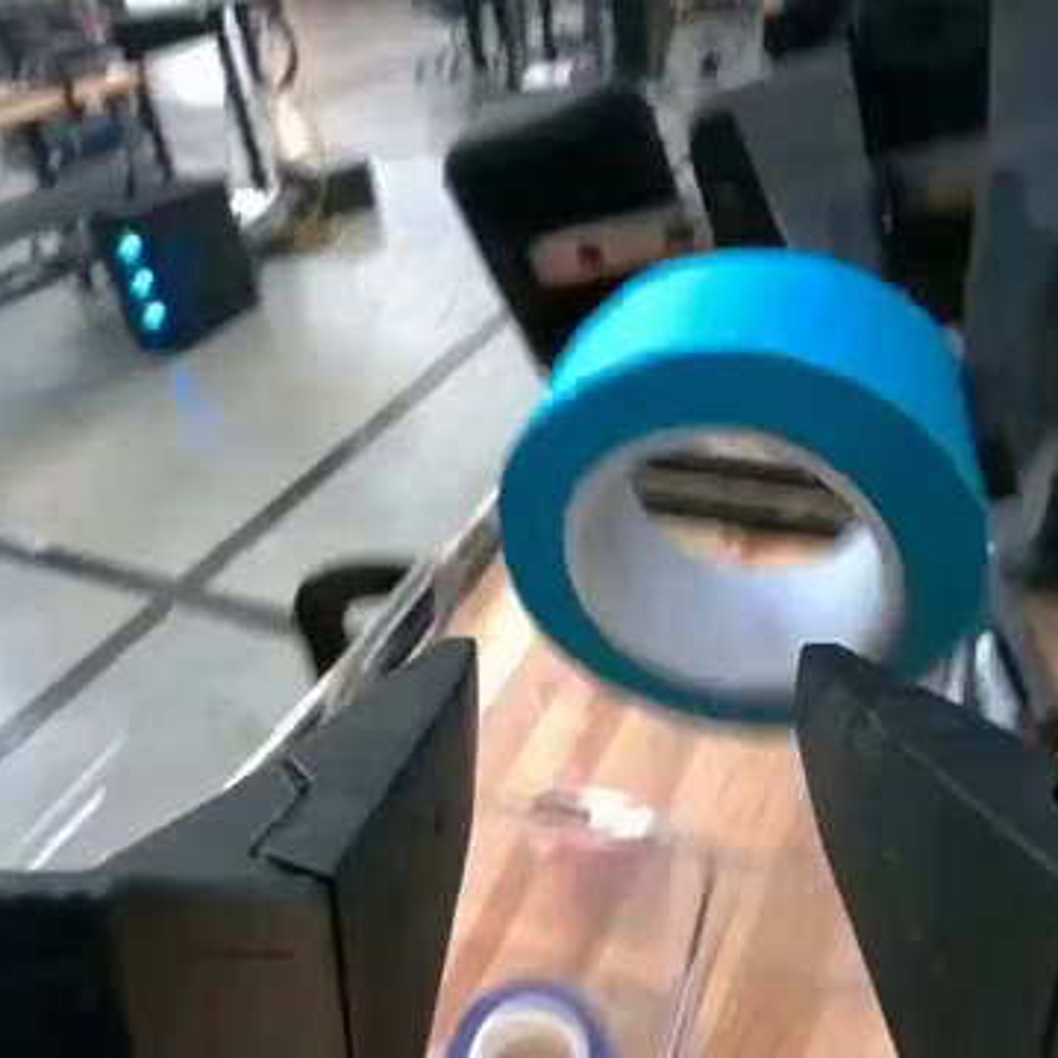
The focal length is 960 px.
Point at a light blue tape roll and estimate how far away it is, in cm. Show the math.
Location: (765, 342)
Edge pixels: (504, 486), (980, 486)
Size in pixels = 980 - 504 = 476 px
Actual size ~ 5.5 cm
Distance = focal length * actual size / size in pixels = 960 * 5.5 / 476 = 11.1 cm
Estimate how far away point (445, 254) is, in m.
4.119
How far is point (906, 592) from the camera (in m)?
0.113
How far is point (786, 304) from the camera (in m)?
0.108
